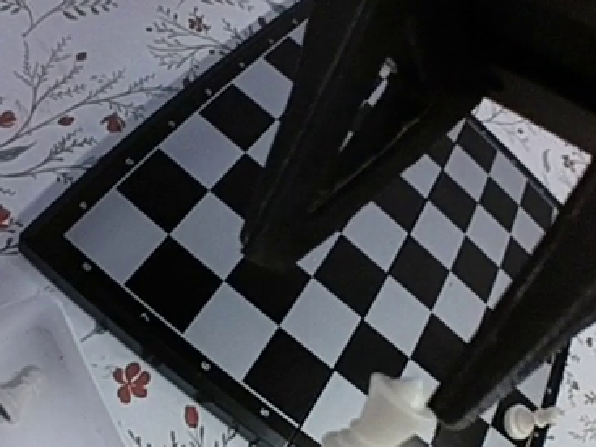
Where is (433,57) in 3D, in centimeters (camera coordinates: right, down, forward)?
(3.0, -3.7, 11.8)

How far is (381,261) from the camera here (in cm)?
28.4

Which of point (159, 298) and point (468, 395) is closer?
point (468, 395)

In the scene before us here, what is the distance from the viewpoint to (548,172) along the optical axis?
43.5 centimetres

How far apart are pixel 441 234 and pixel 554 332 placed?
23.6 cm

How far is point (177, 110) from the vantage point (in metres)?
0.267

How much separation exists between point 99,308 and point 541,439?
252mm

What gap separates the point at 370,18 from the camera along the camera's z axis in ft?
0.329

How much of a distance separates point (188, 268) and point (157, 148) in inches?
2.39

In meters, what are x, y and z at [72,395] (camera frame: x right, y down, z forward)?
(-0.091, 0.069, 0.202)

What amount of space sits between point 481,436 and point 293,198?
8.61 inches

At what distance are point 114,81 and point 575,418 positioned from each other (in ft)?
1.178

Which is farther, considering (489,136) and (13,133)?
(489,136)

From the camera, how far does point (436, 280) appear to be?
0.297 metres

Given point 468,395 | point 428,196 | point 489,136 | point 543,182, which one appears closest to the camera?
point 468,395

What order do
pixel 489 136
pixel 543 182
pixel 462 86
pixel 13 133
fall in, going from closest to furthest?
pixel 462 86 → pixel 13 133 → pixel 489 136 → pixel 543 182

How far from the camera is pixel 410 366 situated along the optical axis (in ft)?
0.867

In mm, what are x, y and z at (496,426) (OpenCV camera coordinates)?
(108, 109, 273)

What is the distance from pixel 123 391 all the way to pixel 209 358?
1.53 inches

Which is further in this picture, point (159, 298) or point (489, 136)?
point (489, 136)

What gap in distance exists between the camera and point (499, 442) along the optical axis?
0.884ft

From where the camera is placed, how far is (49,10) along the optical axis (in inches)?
10.96

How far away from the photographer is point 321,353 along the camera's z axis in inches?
9.66
